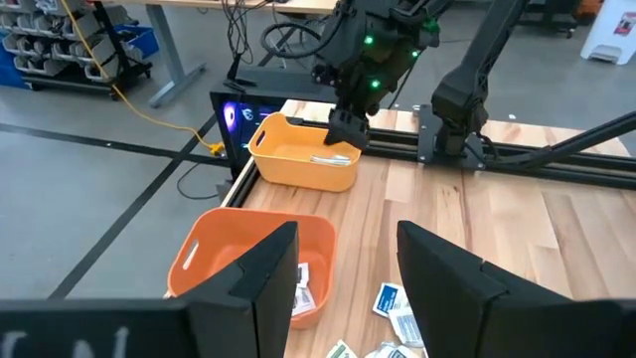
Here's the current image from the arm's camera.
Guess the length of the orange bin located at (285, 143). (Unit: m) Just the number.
0.206
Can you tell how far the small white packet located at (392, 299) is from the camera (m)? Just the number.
0.442
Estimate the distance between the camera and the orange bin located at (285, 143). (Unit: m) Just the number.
0.686
